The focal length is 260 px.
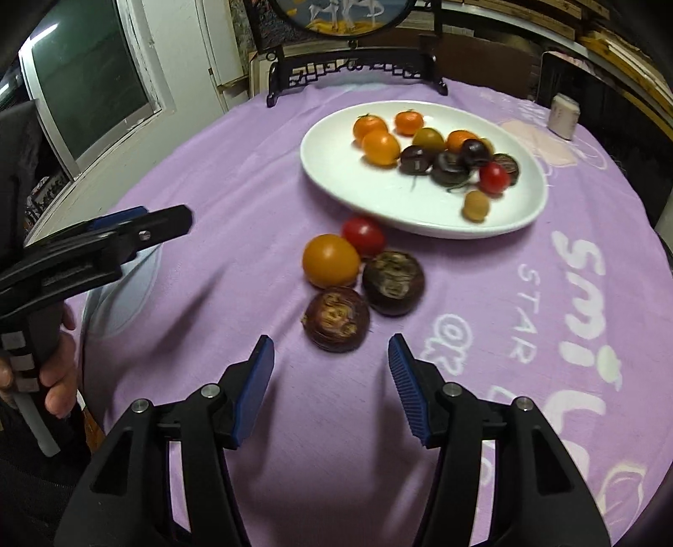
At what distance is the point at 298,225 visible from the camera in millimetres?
219

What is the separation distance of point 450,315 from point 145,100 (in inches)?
59.12

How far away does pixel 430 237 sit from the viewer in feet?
0.637

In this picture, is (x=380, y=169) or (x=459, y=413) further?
(x=380, y=169)

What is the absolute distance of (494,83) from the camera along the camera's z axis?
0.719 meters

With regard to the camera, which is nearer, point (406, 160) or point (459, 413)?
point (459, 413)

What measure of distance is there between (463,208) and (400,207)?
0.054 meters

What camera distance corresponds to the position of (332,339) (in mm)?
141

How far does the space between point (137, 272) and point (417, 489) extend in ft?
0.953

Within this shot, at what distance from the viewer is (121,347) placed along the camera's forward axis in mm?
161

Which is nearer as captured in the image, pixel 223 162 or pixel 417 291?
pixel 417 291

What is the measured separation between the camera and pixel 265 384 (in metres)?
0.103

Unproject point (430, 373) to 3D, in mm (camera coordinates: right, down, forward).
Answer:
(37, 37, 88)

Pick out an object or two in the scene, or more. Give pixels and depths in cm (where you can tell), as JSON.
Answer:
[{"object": "white oval plate", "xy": [358, 198]}, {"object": "red tomato", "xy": [363, 236], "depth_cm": 17.5}, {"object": "orange tomato", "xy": [331, 261], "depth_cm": 15.8}]

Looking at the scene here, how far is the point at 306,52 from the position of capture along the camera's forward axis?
0.451m

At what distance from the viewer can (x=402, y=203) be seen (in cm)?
21.1

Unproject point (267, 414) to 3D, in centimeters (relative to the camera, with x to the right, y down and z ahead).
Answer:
(-3.8, 8.1, 13.2)

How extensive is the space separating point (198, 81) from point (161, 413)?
1.523 metres
